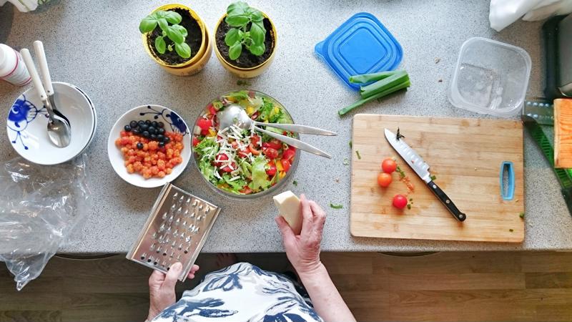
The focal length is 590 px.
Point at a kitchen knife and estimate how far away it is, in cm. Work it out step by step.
Location: (422, 172)
Edge pixels: (385, 129), (463, 220)
Size in the image = √((463 - 385)² + (220 - 129)²) = 120 px
Actual size ≈ 25.6 cm
Distance = focal length · actual size / size in the image = 590 · 25.6 / 120 = 125.9 cm
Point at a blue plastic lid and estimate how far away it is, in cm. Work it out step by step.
Location: (360, 48)
Edge pixels: (316, 53), (400, 45)
Size in the image = √((400 - 316)² + (53 - 45)²) = 84 px
Actual size ≈ 18.9 cm
Distance = focal length · actual size / size in the image = 590 · 18.9 / 84 = 132.8 cm
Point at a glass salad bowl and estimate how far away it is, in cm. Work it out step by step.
Location: (244, 148)
Edge pixels: (222, 95), (262, 195)
Size in the image = √((262 - 222)² + (195 - 95)²) = 108 px
Actual size ≈ 22.5 cm
Distance = focal length · actual size / size in the image = 590 · 22.5 / 108 = 122.9 cm
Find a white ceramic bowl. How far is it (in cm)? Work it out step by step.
Location: (37, 122)
Edge pixels: (8, 137), (94, 111)
Size in the image = √((94 - 8)² + (137 - 111)²) = 90 px
Actual size ≈ 18.9 cm
Distance = focal length · actual size / size in the image = 590 · 18.9 / 90 = 123.9 cm
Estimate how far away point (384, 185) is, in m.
1.253
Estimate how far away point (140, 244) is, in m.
1.231
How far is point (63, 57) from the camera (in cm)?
130.0
